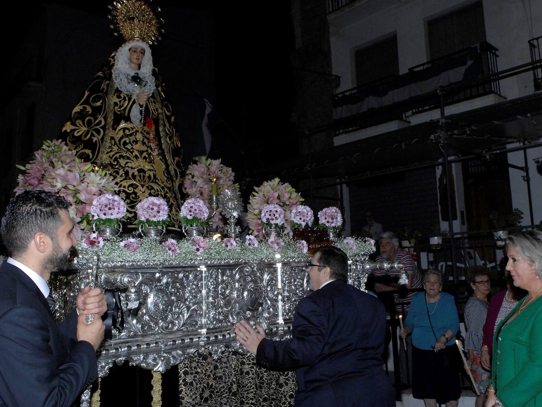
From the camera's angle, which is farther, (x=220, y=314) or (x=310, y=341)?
(x=220, y=314)

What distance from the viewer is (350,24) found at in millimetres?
15444

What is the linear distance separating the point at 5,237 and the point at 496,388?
8.13 feet

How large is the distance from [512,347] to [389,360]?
14.6ft

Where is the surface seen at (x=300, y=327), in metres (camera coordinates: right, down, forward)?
(0.17, 0.72, 2.86)

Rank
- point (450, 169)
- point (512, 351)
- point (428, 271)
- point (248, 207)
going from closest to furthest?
point (512, 351) → point (248, 207) → point (428, 271) → point (450, 169)

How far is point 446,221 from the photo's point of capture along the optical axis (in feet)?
40.5

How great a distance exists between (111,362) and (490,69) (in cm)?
1197

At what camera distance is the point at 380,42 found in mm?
15043

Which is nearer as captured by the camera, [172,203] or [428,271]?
[172,203]

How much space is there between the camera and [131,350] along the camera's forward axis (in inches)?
117

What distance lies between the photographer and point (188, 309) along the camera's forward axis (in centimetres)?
330

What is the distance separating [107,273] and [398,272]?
3.03m

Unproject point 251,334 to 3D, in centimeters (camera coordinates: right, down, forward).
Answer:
(-12, 84, 314)

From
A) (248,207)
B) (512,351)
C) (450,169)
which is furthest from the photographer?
(450,169)

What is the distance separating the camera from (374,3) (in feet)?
48.2

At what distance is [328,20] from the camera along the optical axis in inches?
612

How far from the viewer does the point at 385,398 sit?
114 inches

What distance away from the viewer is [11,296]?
5.45ft

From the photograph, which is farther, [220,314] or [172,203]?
[172,203]

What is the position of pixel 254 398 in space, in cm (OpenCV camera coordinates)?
(-12, 150, 379)

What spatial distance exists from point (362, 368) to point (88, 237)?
1807 mm

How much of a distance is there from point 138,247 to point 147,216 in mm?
260
